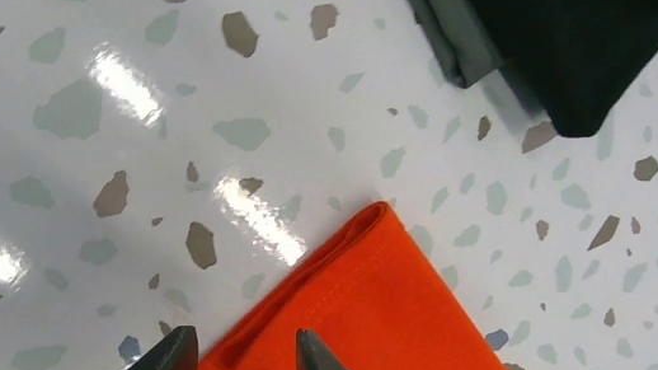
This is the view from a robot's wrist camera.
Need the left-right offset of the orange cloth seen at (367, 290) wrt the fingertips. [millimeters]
right: 53 mm

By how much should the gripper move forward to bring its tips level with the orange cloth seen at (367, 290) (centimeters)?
6.1 cm

